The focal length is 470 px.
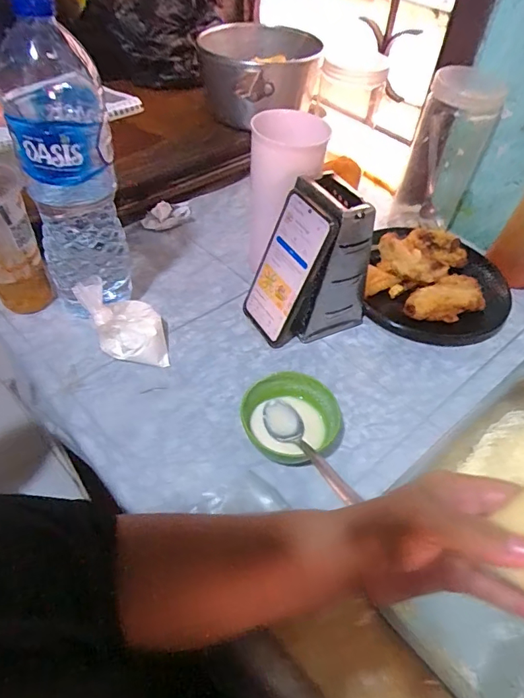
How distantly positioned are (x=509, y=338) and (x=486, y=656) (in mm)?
374

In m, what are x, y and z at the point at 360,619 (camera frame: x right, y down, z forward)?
(0.073, 0.200, 0.345)

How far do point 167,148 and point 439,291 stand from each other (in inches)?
17.32

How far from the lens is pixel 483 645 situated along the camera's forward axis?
1.196ft

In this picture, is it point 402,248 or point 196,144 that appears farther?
point 196,144

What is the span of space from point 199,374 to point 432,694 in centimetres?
34.8

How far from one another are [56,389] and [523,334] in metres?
0.569

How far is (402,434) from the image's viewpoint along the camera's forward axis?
0.491 meters

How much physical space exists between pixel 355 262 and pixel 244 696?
405mm

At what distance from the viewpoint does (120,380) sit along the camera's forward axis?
0.512 meters

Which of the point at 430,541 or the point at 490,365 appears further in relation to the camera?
the point at 490,365

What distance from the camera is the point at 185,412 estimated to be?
48.9cm

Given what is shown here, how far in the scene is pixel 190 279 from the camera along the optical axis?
2.068 ft

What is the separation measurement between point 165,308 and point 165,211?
0.174 meters

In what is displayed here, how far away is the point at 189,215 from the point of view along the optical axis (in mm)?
714

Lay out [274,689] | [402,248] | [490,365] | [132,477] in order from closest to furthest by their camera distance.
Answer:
1. [274,689]
2. [132,477]
3. [490,365]
4. [402,248]

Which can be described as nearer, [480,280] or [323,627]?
[323,627]

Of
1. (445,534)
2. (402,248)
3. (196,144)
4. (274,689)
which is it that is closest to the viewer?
(445,534)

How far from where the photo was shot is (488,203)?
702 millimetres

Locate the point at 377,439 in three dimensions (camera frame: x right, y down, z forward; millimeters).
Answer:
(120, 94, 487)

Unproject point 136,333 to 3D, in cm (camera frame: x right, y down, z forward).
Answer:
(-14.0, -1.7, 52.2)

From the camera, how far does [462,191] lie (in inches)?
27.68

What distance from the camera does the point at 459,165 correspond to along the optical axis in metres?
0.669
